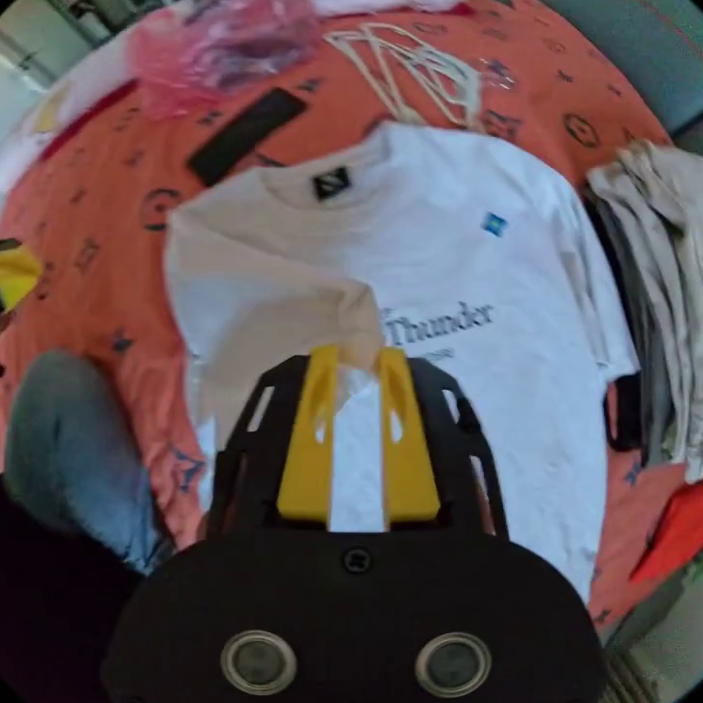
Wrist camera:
### From the camera, how far is the spot at <119, 459>, in cm? Reply in plain English.
Its depth is about 25.1 centimeters.

### How far does the spot at <247, 369> lie from the point of view of this shot, in cm? Reply in plain English.
25.4 centimeters or so.

### Judging by depth only, is the spot at <130, 292> nearer to the viewer than the spot at <523, 458>? True or false?
False.

### The spot at <303, 235> closer than 60 centimeters to the lens? True or false?
True.

### How far is the spot at <464, 207> from where the picture was taken, in cm? Reply in plain English.
Its depth is about 24.0 centimeters.

### Depth reading at the spot at <163, 518>, in cm? Reply in plain English.
The camera is 27.7 centimeters from the spot at <163, 518>.

